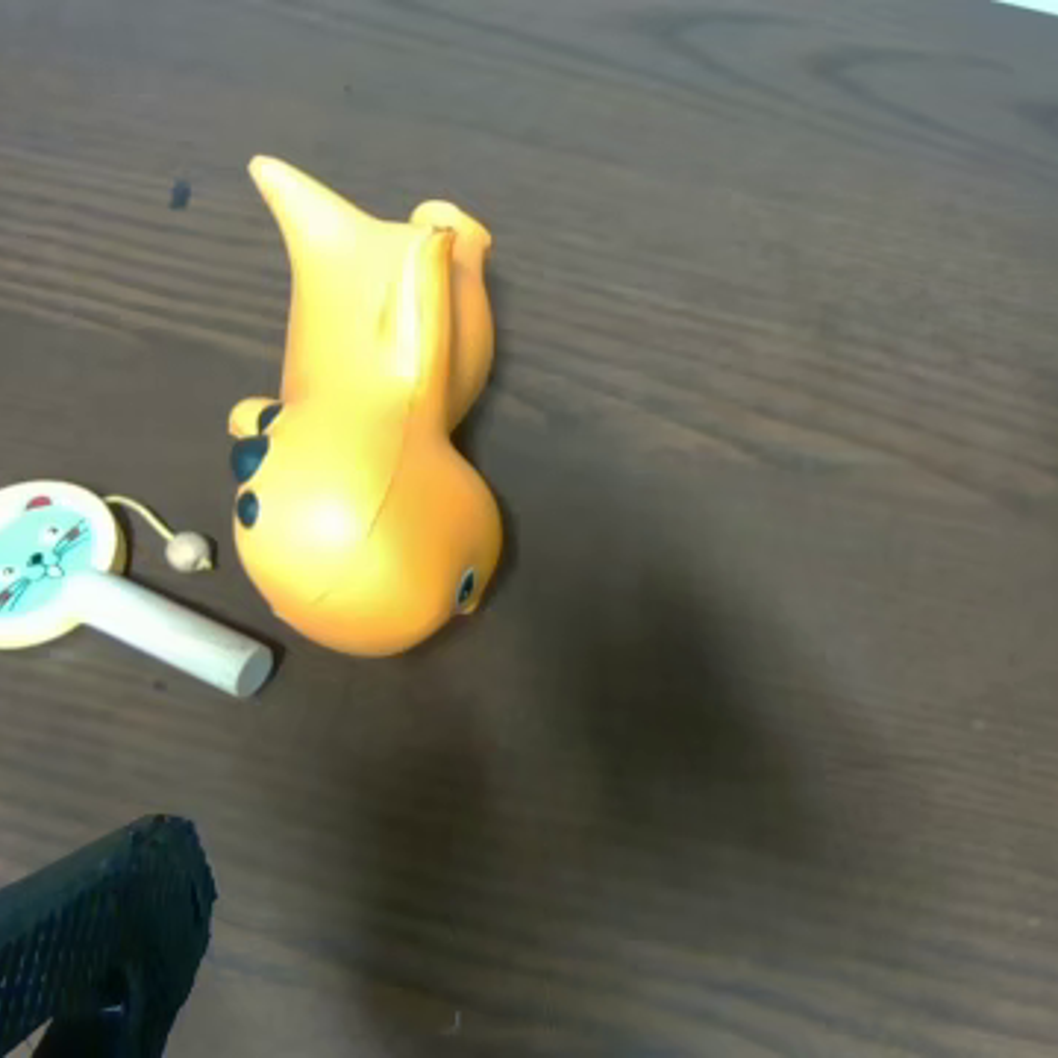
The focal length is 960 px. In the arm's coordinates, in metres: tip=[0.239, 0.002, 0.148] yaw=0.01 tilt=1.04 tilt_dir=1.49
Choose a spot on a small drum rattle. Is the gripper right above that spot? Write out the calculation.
Small drum rattle: at (27, 556)
Spot straight below the gripper: (534, 1029)
Error right in the picture ≈ -0.149 m
Error up in the picture ≈ 0.111 m
Picture right, in the arm's axes = (cos(yaw), sin(yaw)) = (cos(0.01), sin(0.01)) = (1.000, 0.010)
Picture up, in the arm's axes = (-sin(yaw), cos(yaw)) = (-0.010, 1.000)
Move = error right * picture right + error up * picture up = -0.149 * (1.000, 0.010) + 0.111 * (-0.010, 1.000) = (-0.150, 0.110) m
Target = tip + move = (0.239, 0.002) + (-0.150, 0.110) = (0.089, 0.112) m
Distance to move = sqrt((-0.150)^2 + 0.110^2) = 0.186 m
Lined up (within 0.02 m)? 0.186 >= 0.02, so no
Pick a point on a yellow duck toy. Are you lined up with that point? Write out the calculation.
Yellow duck toy: at (365, 515)
Spot straight below the gripper: (534, 1029)
Error right in the picture ≈ -0.051 m
Error up in the picture ≈ 0.102 m
Picture right, in the arm's axes = (cos(yaw), sin(yaw)) = (cos(0.01), sin(0.01)) = (1.000, 0.010)
Picture up, in the arm's axes = (-sin(yaw), cos(yaw)) = (-0.010, 1.000)
Move = error right * picture right + error up * picture up = -0.051 * (1.000, 0.010) + 0.102 * (-0.010, 1.000) = (-0.052, 0.101) m
Target = tip + move = (0.239, 0.002) + (-0.052, 0.101) = (0.187, 0.103) m
Distance to move = sqrt((-0.052)^2 + 0.101^2) = 0.114 m
Lined up (within 0.02 m)? 0.114 >= 0.02, so no
